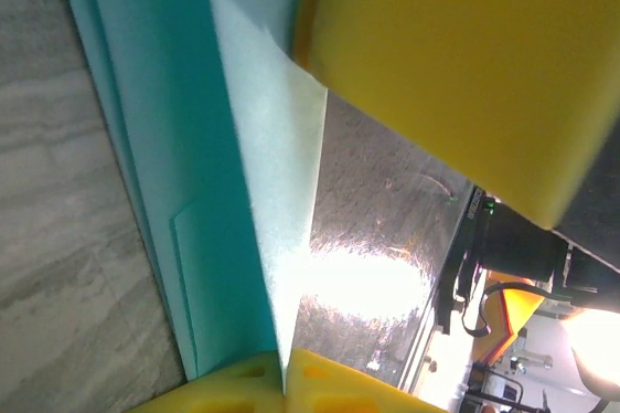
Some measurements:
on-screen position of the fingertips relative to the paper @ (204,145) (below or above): Below.
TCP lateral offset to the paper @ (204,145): 1.1 cm left.
